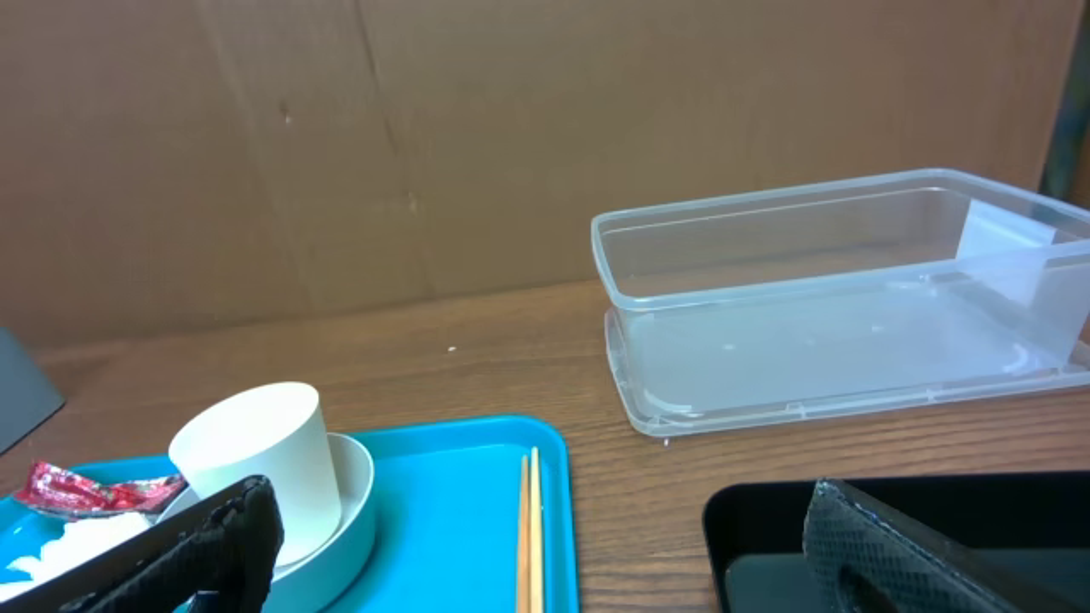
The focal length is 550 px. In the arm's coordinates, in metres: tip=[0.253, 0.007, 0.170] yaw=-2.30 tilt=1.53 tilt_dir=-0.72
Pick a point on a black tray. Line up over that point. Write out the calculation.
Black tray: at (1015, 516)
Spot straight below the gripper: below the picture
Gap right in the picture ≈ 0.200 m
Gap up in the picture ≈ 0.117 m
Picture right, in the arm's axes = (cos(yaw), sin(yaw)) = (cos(-2.30), sin(-2.30)) = (-0.666, -0.746)
Picture up, in the arm's axes = (-sin(yaw), cos(yaw)) = (0.746, -0.666)
Move = gap right · picture right + gap up · picture up = 0.200 · (-0.666, -0.746) + 0.117 · (0.746, -0.666) = (-0.046, -0.227) m
New position = tip + move = (0.253, 0.007) + (-0.046, -0.227) = (0.207, -0.220) m
Distance to move = √((-0.046)² + (-0.227)²) = 0.232 m
Already lined up (within 0.02 m)? 0.232 ≥ 0.02, so no
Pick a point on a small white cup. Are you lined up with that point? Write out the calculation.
Small white cup: at (278, 453)
Spot straight below the gripper: below the picture
Gap right in the picture ≈ -0.148 m
Gap up in the picture ≈ 0.143 m
Picture right, in the arm's axes = (cos(yaw), sin(yaw)) = (cos(-2.30), sin(-2.30)) = (-0.666, -0.746)
Picture up, in the arm's axes = (-sin(yaw), cos(yaw)) = (0.746, -0.666)
Move = gap right · picture right + gap up · picture up = -0.148 · (-0.666, -0.746) + 0.143 · (0.746, -0.666) = (0.205, 0.015) m
New position = tip + move = (0.253, 0.007) + (0.205, 0.015) = (0.458, 0.022) m
Distance to move = √(0.205² + 0.015²) = 0.206 m
Lined up (within 0.02 m)? 0.206 ≥ 0.02, so no
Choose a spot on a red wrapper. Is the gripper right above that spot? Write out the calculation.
Red wrapper: at (62, 494)
Spot straight below the gripper: below the picture
Gap right in the picture ≈ -0.349 m
Gap up in the picture ≈ 0.199 m
Picture right, in the arm's axes = (cos(yaw), sin(yaw)) = (cos(-2.30), sin(-2.30)) = (-0.666, -0.746)
Picture up, in the arm's axes = (-sin(yaw), cos(yaw)) = (0.746, -0.666)
Move = gap right · picture right + gap up · picture up = -0.349 · (-0.666, -0.746) + 0.199 · (0.746, -0.666) = (0.381, 0.128) m
New position = tip + move = (0.253, 0.007) + (0.381, 0.128) = (0.634, 0.135) m
Distance to move = √(0.381² + 0.128²) = 0.402 m
Lined up (within 0.02 m)? 0.402 ≥ 0.02, so no
